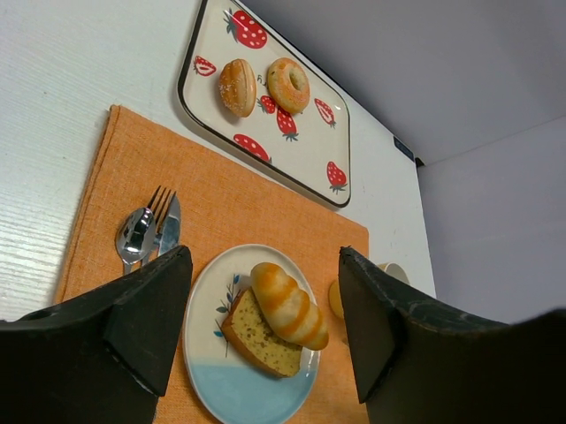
Can you tell me the distance from the gripper's fingers to the slice located at [246, 329]?
Options: 5.1 in | 2.7 in | 9.6 in | 18.0 in
9.6 in
